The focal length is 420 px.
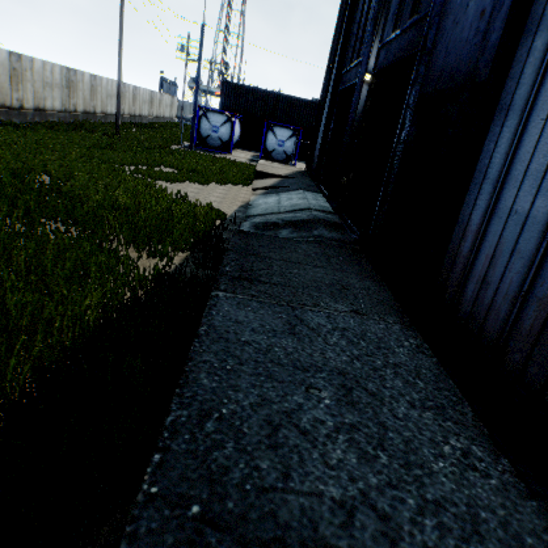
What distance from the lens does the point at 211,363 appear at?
4.29 meters

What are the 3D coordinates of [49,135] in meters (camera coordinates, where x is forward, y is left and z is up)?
(21.77, 10.87, 6.64)

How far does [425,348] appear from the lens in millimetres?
5538

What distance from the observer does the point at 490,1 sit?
6.53 m

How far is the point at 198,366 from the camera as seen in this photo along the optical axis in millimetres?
4205

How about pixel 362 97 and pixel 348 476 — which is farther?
pixel 362 97

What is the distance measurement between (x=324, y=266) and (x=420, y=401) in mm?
4315

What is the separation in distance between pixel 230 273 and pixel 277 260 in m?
1.43

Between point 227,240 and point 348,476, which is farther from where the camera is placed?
point 227,240

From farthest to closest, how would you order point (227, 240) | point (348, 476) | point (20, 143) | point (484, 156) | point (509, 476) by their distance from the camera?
point (20, 143) > point (227, 240) > point (484, 156) > point (509, 476) > point (348, 476)

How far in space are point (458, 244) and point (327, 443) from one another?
3.97 m

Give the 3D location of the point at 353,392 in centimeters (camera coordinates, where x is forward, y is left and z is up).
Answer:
(421, -83, -124)

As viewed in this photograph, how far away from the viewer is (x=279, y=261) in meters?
8.06

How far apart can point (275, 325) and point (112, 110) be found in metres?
41.1

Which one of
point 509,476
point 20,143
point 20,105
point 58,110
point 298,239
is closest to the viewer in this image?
point 509,476

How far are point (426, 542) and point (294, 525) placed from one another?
2.99 feet

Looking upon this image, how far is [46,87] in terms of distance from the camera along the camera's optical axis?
28.8 meters

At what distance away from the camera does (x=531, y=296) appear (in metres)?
4.26

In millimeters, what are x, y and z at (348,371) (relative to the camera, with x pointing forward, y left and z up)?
(4599, -842, -1107)

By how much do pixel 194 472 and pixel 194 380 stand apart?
44.6 inches

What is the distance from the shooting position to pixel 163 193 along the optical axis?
547 inches

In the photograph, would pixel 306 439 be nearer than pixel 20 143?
Yes

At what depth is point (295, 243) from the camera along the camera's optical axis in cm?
961
